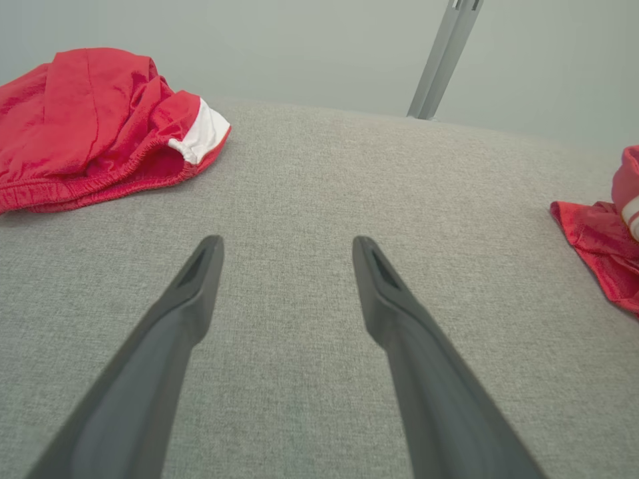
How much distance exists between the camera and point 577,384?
0.665ft

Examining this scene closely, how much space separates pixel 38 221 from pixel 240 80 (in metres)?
0.574

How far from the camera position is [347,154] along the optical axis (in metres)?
0.328

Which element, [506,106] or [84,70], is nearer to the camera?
[84,70]

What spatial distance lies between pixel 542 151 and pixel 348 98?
42.5cm

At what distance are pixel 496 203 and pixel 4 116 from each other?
440 millimetres

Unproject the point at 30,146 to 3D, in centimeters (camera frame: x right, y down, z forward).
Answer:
(-21.2, -6.9, 20.8)

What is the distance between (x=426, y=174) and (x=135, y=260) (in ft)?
0.870

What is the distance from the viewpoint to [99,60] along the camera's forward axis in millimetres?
257

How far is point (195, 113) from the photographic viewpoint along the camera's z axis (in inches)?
9.99

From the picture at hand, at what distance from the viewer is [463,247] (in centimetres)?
25.8

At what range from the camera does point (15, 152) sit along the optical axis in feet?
0.664

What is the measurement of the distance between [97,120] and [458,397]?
306mm

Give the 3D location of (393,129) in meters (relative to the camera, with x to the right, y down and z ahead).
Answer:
(0.088, -0.134, 0.402)

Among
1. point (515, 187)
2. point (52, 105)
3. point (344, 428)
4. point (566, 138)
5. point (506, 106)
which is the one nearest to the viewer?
point (344, 428)

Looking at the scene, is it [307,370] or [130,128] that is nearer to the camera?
[307,370]

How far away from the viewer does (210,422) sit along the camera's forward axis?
15.2 cm

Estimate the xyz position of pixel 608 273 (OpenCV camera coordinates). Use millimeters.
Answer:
(213, 25, 261)

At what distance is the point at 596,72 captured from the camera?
77.3cm

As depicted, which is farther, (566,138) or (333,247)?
(566,138)

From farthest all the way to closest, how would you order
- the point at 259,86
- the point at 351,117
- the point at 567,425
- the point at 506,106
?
the point at 506,106 > the point at 259,86 > the point at 351,117 > the point at 567,425

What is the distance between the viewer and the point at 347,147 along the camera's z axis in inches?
13.26

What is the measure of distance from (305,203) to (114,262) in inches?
5.66
